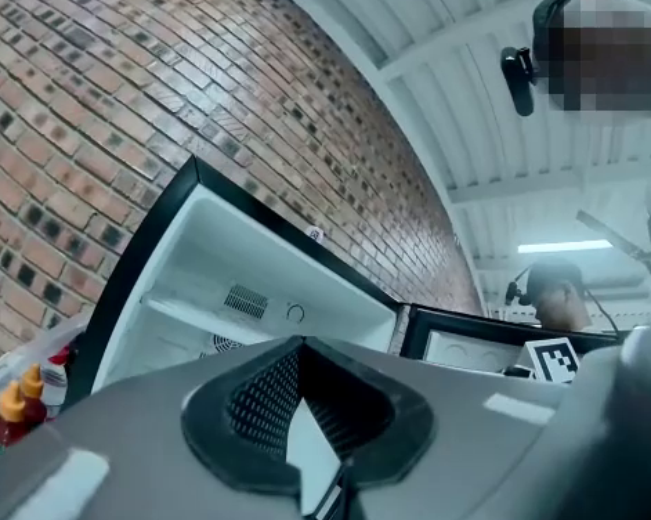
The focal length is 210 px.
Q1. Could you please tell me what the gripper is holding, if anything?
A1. Nothing that can be seen.

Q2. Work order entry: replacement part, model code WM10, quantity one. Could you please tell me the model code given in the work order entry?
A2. WM10

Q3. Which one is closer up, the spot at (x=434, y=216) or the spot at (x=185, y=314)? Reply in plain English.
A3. That would be the spot at (x=185, y=314).

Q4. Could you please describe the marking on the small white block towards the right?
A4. It has a black and white square pattern, like a printed coded tag.

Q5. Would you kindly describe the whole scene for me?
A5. A dark gripper is in the foreground on a grey surface, with an open, white-lined box with a black rim behind it. A brick wall rises on the left, and there are bottles with orange tops near the left edge. On the right, a person wearing a dark cap and a headset is partly visible under a white ceiling with a lit strip light.

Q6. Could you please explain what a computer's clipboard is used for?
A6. It temporarily stores copied or cut content so that it can be pasted somewhere else.

